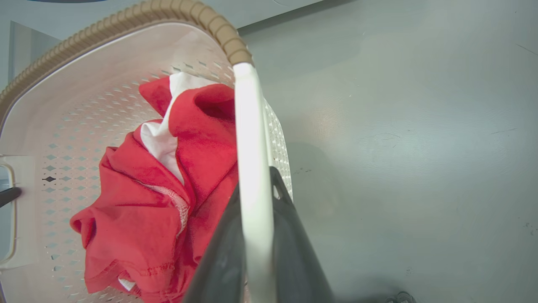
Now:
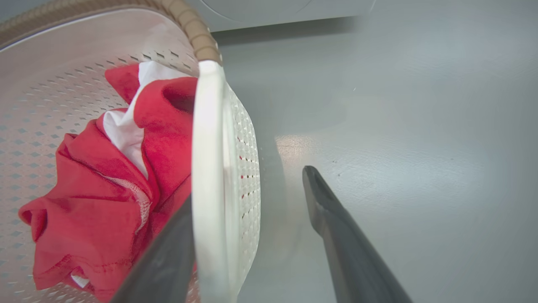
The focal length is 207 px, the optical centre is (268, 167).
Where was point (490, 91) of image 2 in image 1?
[460, 18]
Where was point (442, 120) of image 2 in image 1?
[429, 41]
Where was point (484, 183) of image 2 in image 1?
[459, 74]
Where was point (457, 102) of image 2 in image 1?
[438, 28]
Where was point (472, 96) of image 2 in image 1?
[448, 23]
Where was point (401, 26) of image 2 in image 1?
out of view
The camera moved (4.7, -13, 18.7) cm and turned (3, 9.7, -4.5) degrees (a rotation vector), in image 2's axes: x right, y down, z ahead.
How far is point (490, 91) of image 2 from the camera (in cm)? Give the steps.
Match in image 1: (460, 18)
Lens distortion: too large to triangulate
Estimated depth ≈ 20.8 cm
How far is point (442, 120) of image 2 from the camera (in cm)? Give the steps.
Match in image 1: (429, 41)
Lens distortion: too large to triangulate
Estimated depth ≈ 21.6 cm
